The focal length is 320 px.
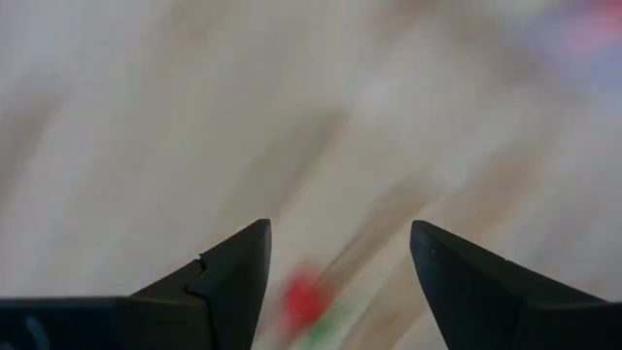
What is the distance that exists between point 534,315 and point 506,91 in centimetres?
18.6

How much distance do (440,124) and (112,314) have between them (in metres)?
0.199

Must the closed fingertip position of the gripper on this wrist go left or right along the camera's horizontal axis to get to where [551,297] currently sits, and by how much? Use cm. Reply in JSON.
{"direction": "right", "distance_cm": 3.3}

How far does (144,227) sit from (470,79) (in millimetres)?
217

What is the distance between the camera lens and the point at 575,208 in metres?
0.229

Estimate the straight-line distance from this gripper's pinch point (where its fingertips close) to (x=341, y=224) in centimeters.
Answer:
9.4

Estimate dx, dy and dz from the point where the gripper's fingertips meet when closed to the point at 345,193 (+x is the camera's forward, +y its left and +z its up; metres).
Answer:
(0.089, -0.010, 0.010)

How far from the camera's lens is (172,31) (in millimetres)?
163

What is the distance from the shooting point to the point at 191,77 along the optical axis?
0.170m

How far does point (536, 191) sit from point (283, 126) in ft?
0.603

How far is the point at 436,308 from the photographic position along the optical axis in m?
0.088

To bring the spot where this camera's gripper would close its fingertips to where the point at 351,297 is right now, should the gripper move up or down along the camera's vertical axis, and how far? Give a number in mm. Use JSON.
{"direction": "down", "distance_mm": 63}

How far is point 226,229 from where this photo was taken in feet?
0.628

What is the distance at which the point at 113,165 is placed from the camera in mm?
173

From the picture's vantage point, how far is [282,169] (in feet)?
0.619

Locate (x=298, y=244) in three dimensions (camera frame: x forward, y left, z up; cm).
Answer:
(20.1, 1.0, -4.1)

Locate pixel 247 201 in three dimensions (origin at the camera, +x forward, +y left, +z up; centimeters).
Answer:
(18.9, 4.0, -1.3)

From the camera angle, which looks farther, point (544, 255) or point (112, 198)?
point (544, 255)

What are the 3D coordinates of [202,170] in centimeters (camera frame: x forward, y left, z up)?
(18.1, 6.4, 0.5)

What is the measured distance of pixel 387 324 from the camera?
226 millimetres

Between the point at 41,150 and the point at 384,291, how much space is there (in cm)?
22.3

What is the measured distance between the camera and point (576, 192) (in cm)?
22.6

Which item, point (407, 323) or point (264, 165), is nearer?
point (264, 165)

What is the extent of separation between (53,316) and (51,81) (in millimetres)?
176

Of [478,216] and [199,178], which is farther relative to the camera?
[478,216]
